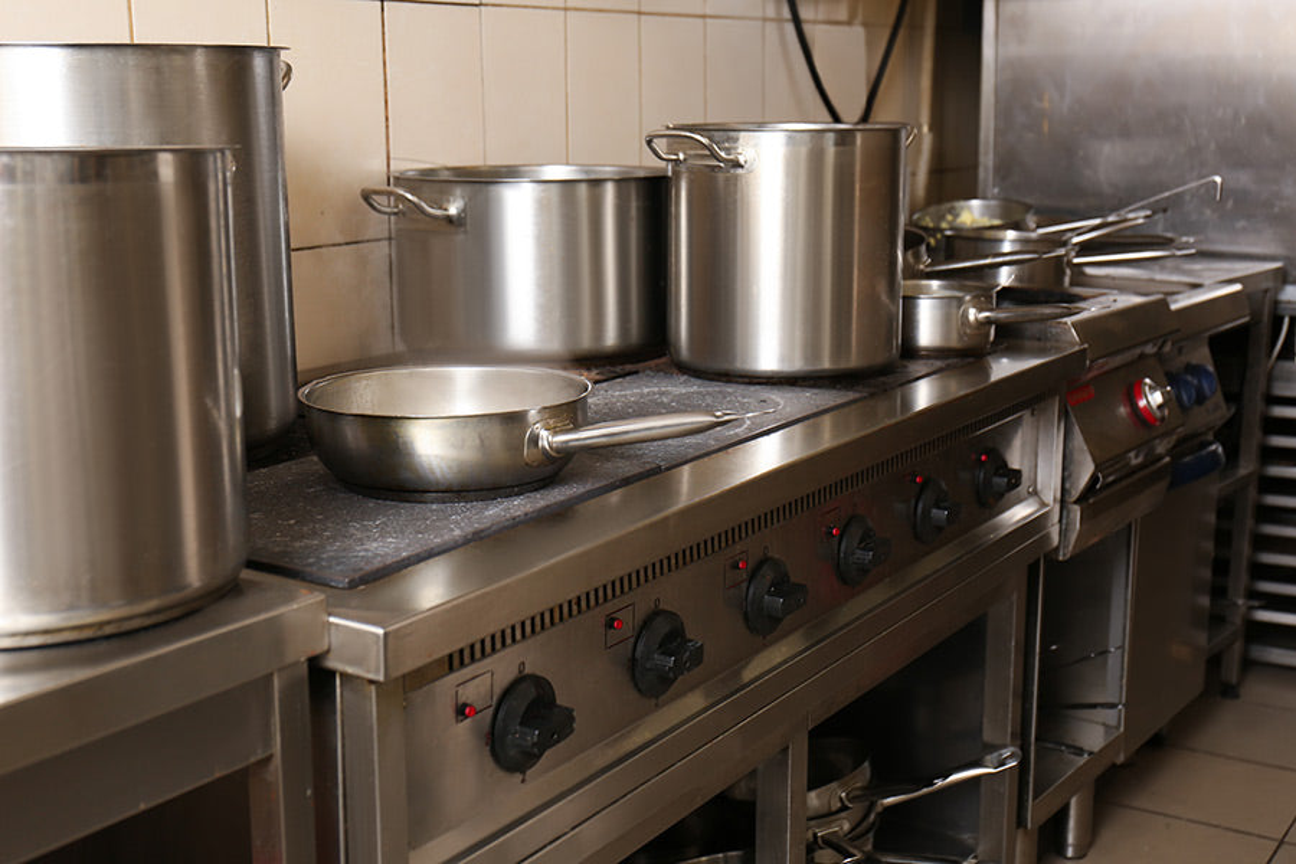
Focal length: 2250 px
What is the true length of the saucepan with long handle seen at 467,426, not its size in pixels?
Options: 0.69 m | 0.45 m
0.45 m
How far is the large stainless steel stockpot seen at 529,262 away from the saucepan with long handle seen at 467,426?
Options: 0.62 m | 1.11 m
0.62 m
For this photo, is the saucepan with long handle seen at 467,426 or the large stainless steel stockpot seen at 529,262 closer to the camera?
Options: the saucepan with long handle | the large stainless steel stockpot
the saucepan with long handle
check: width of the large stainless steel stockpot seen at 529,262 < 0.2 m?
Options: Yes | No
No
